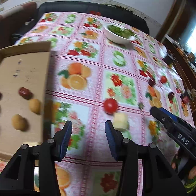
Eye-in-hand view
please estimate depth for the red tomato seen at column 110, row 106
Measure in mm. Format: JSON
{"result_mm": 175}

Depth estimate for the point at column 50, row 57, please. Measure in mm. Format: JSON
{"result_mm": 226}

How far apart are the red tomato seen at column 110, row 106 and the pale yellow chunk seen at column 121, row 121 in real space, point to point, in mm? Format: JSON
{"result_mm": 35}

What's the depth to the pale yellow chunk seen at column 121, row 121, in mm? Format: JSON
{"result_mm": 161}

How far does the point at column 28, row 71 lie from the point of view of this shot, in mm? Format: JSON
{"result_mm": 180}

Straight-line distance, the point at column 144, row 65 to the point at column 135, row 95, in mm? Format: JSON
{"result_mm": 177}

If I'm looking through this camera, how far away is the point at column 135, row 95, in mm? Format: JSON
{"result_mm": 237}

